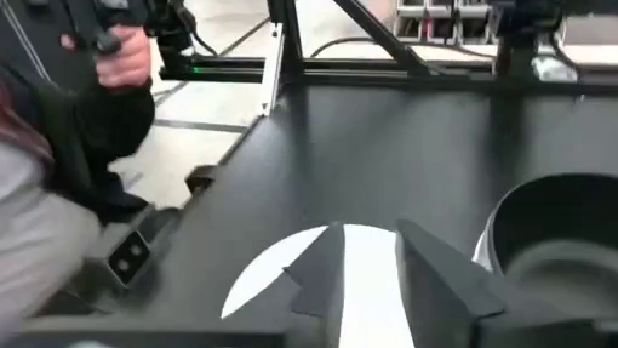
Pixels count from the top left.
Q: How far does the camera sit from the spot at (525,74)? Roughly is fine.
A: 22 in
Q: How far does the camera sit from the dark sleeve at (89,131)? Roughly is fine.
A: 20 in
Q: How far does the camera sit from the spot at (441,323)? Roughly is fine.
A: 3 in
